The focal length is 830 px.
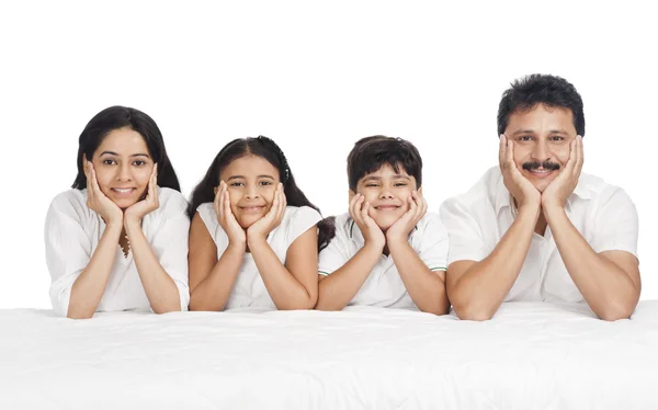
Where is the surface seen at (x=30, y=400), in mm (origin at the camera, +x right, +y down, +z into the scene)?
(-812, 532, 2266)

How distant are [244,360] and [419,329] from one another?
678 millimetres

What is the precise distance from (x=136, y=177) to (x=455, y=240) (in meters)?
1.30

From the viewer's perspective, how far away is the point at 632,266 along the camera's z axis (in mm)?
3133

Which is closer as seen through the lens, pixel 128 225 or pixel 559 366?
pixel 559 366

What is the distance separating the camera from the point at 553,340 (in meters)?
2.64

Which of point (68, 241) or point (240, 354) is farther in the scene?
point (68, 241)

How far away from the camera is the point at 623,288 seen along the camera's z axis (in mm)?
3018

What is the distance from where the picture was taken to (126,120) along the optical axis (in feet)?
11.2

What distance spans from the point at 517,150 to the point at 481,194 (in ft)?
0.84

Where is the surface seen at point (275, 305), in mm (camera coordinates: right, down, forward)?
(-210, 396, 3291)

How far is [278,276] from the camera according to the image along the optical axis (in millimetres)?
3189

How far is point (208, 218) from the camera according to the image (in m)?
3.47

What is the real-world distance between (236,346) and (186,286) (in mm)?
774

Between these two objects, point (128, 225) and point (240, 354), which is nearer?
point (240, 354)

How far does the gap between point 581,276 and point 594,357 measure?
58 centimetres

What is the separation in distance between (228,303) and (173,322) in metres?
0.50

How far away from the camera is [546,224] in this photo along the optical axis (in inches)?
136

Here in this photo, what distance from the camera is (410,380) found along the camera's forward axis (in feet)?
7.82

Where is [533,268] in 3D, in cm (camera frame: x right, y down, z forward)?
(84, 26, 341)

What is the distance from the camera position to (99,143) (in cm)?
338
